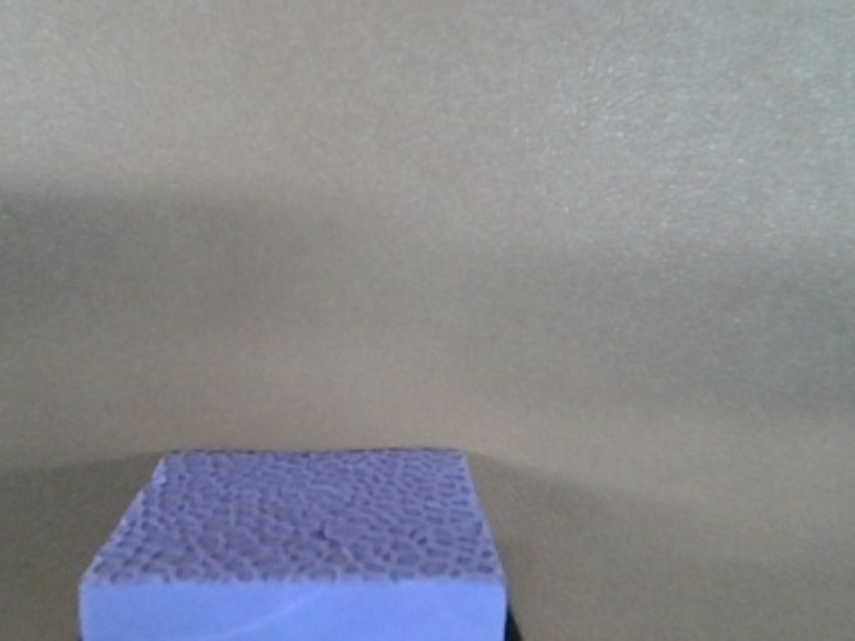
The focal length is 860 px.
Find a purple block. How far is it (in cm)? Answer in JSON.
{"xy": [296, 611], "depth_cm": 11.2}
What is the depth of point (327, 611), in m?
0.112
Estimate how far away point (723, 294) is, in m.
0.168
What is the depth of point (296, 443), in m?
0.172
